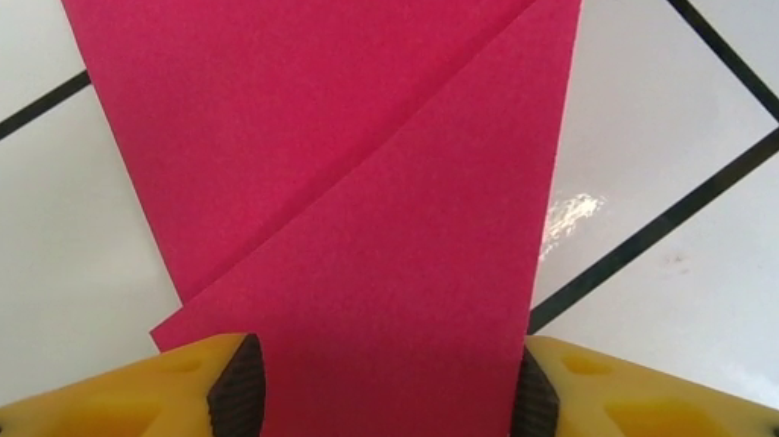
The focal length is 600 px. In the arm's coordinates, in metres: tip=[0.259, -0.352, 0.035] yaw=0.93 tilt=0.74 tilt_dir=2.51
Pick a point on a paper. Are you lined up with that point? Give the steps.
Paper: pixel (334, 81)
Spot straight below the gripper: (384, 358)
Offset right in the image ≈ -0.011 m
Offset up in the image ≈ 0.054 m
Image right, in the arm's axes = (cos(yaw), sin(yaw)) = (cos(0.93), sin(0.93)) = (0.598, 0.802)
Image up, in the arm's axes = (-sin(yaw), cos(yaw)) = (-0.802, 0.598)
Move = offset right × image right + offset up × image up = -0.011 × (0.598, 0.802) + 0.054 × (-0.802, 0.598) = (-0.050, 0.023) m
New position = tip + move = (0.259, -0.352) + (-0.050, 0.023) = (0.209, -0.329) m
Length of the move = √((-0.050)² + 0.023²) = 0.055 m
Lined up (within 0.02 m)? 0.055 ≥ 0.02, so no
